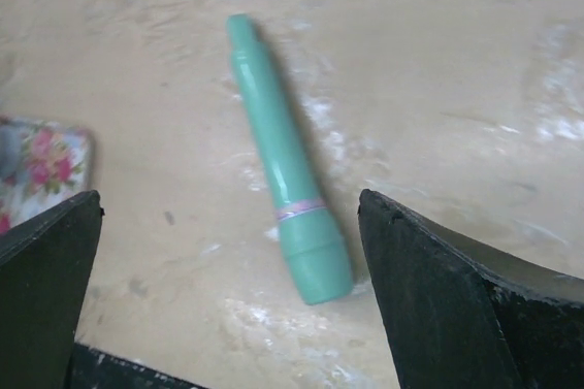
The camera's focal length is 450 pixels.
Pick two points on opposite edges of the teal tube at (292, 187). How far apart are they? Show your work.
Actual size: about 22.9 cm
Edge pixels: (236, 15), (330, 299)
Size in pixels = sqrt((330 - 236)^2 + (299 - 15)^2) = 299 px
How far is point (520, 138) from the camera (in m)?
0.28
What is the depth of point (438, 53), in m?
0.31
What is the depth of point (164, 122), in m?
0.42
